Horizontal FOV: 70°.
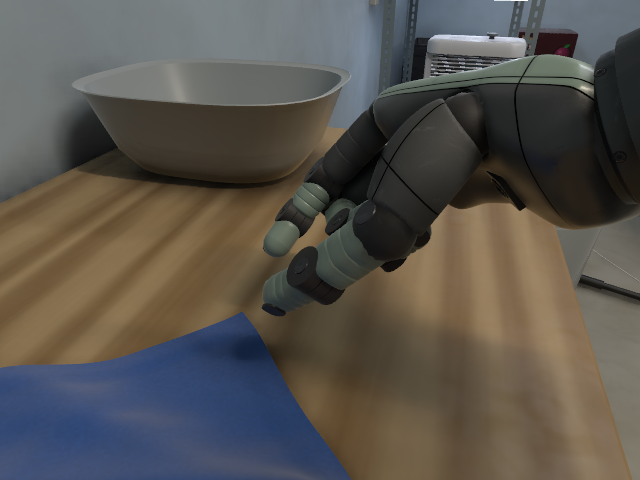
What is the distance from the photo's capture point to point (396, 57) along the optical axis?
10.098 ft

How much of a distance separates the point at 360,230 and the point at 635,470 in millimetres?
1191

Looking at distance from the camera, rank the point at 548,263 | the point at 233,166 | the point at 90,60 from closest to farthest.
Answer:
the point at 548,263
the point at 233,166
the point at 90,60

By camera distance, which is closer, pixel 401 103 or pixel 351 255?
pixel 351 255

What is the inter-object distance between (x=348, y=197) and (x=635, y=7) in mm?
3541

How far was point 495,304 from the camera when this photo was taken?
0.324 meters

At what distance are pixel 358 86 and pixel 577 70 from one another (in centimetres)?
202.5

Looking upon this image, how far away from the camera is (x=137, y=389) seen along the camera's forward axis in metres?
0.249

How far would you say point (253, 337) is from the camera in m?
0.284

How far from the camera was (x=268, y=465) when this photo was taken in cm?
20.3

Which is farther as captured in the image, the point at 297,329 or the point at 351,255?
the point at 297,329

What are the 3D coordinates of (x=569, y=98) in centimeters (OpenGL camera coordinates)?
(8.5, 4.8, -15.5)

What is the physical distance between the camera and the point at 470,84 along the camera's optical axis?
189 mm

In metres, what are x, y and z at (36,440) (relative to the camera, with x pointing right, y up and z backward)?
(-0.130, -0.092, -0.209)

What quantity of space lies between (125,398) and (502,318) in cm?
24.0

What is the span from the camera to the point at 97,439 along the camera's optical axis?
0.688 feet

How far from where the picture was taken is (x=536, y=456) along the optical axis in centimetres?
22.1

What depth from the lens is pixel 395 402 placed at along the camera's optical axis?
24.9 cm

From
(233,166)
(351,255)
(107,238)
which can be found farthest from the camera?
(233,166)

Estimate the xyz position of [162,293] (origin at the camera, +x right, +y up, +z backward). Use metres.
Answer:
(-0.115, -0.039, -0.334)

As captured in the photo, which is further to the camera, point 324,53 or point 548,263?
point 324,53

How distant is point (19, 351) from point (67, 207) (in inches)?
8.41

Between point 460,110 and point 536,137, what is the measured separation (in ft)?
0.106
